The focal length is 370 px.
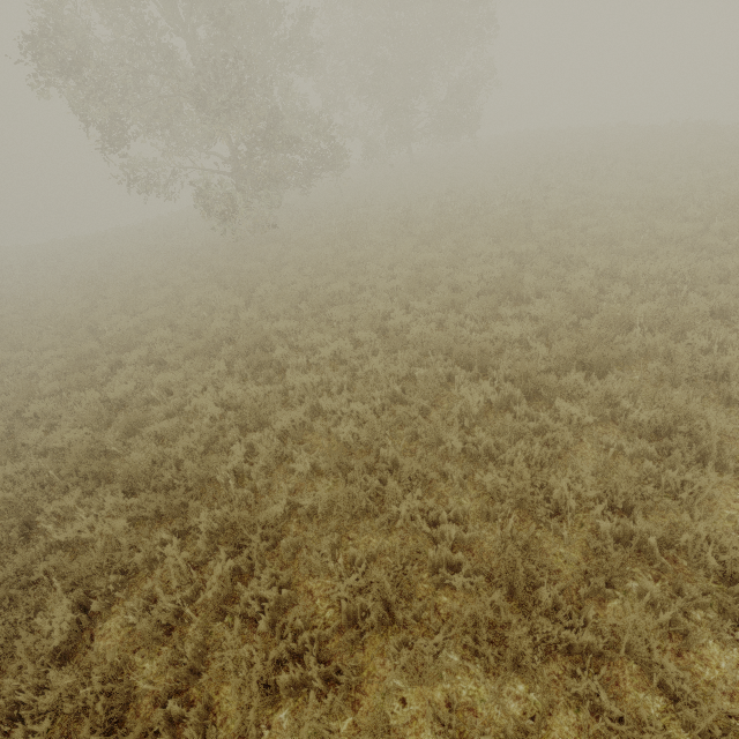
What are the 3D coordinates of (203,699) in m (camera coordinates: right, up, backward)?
(-1.50, -2.98, -3.35)

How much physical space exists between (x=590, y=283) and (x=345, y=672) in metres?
8.40

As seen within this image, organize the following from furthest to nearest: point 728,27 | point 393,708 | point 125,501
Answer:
point 728,27, point 125,501, point 393,708

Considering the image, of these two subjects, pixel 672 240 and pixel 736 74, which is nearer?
pixel 672 240

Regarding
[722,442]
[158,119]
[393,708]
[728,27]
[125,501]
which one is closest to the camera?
[393,708]

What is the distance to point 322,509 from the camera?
189 inches

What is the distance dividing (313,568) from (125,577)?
2400 mm

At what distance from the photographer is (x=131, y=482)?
18.8ft

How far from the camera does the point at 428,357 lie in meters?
7.25

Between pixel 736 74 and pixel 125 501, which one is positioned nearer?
pixel 125 501

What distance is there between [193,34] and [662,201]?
60.1 feet

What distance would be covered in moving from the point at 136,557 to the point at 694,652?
5.88 m

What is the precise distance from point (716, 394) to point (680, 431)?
4.51 feet

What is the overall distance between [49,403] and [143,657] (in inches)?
282

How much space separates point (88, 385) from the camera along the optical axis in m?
8.77

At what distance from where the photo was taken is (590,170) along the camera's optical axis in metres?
16.9

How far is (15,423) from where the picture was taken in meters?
7.75

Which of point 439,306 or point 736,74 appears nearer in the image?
point 439,306

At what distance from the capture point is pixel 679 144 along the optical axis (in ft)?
57.9

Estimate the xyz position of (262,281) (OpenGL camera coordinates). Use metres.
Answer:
(-3.57, 2.95, -12.34)

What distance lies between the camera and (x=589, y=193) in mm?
13586
